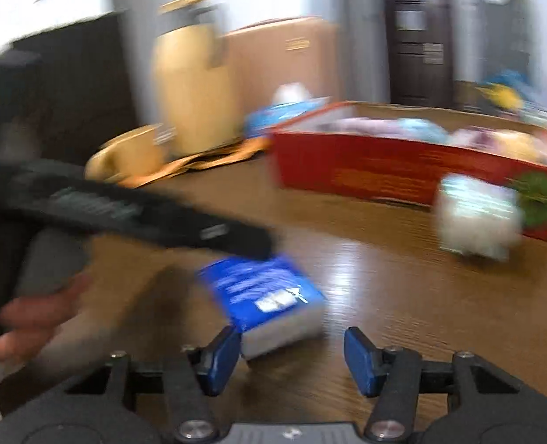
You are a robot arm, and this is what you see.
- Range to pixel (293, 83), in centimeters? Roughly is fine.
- Roughly 60 cm from the viewpoint.
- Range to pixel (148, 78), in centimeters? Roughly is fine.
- Roughly 362 cm from the viewpoint.
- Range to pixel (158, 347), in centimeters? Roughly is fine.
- Roughly 19 cm from the viewpoint.
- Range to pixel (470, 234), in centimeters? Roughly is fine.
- Roughly 20 cm from the viewpoint.
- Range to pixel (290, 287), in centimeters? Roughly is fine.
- Roughly 16 cm from the viewpoint.
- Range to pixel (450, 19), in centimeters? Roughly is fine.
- Roughly 332 cm from the viewpoint.
